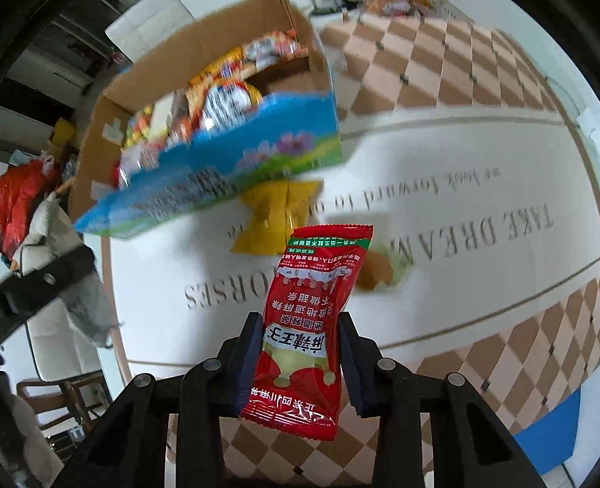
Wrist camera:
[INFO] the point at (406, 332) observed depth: 10 in
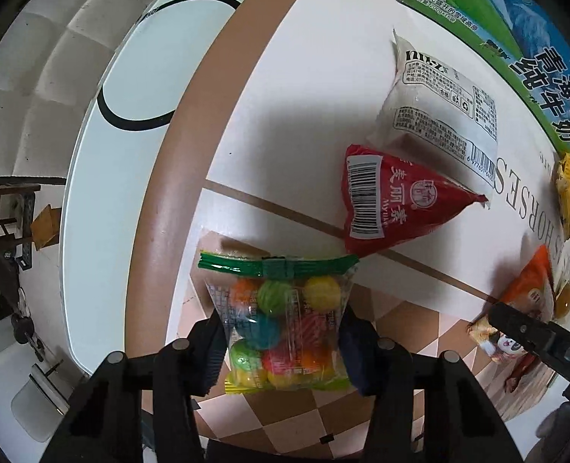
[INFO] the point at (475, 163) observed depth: 4 in
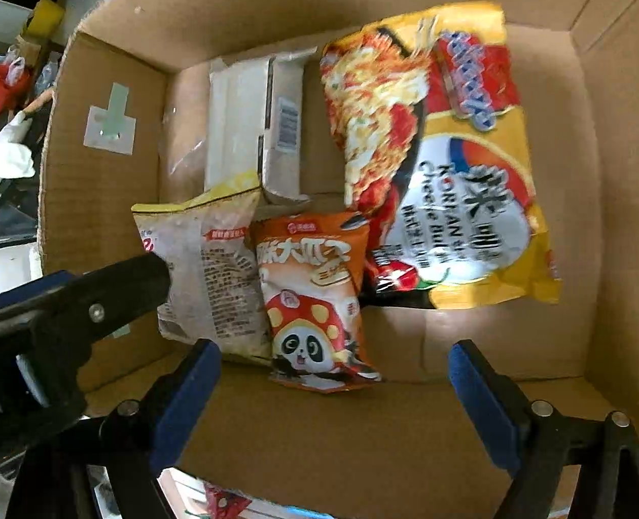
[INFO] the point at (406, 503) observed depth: 3 in
